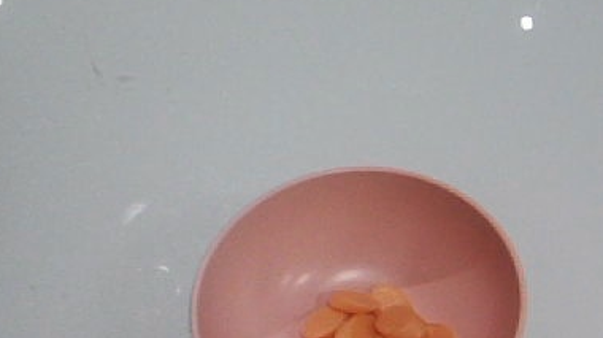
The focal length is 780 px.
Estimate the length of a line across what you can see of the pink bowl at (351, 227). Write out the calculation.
True span ≈ 13.7 cm
Edge pixels: (192, 312), (524, 312)
Span in pixels = 524 − 192 = 332 px
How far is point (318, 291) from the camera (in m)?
0.38
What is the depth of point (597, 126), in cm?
45.2
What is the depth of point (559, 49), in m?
0.49
